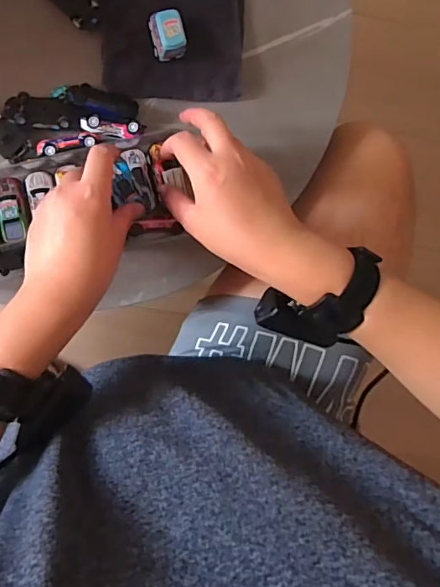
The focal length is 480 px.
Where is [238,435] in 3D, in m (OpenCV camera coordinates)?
(0.010, 0.101, 0.370)

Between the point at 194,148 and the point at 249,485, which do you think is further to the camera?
the point at 194,148

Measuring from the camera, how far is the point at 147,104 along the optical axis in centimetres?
46.5

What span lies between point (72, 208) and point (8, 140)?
0.471 ft

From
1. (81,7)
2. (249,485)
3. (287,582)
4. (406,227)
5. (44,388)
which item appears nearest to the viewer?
(287,582)

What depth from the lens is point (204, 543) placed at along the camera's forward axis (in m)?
0.299

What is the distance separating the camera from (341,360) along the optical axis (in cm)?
53.7

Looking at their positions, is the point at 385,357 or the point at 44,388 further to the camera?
the point at 385,357

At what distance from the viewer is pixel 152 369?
0.461 metres

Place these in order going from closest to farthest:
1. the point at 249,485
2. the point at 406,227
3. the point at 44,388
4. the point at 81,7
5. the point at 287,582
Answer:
1. the point at 287,582
2. the point at 249,485
3. the point at 44,388
4. the point at 81,7
5. the point at 406,227

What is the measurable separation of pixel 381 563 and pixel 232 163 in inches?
10.49

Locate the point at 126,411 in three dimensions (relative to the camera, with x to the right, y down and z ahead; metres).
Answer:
(-0.081, 0.097, 0.409)

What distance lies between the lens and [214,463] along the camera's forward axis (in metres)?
0.348

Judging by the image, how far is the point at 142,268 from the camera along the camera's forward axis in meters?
0.495

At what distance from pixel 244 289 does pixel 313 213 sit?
11.6cm

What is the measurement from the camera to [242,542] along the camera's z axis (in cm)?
29.4

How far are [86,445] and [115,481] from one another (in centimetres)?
4.4

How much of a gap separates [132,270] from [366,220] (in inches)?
10.10

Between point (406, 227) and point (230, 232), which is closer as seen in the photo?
point (230, 232)

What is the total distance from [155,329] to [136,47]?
485 millimetres

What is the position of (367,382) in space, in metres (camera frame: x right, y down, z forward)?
(0.159, 0.094, 0.580)

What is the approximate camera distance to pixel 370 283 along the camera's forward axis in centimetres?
39.0

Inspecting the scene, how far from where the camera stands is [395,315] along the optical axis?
1.281ft
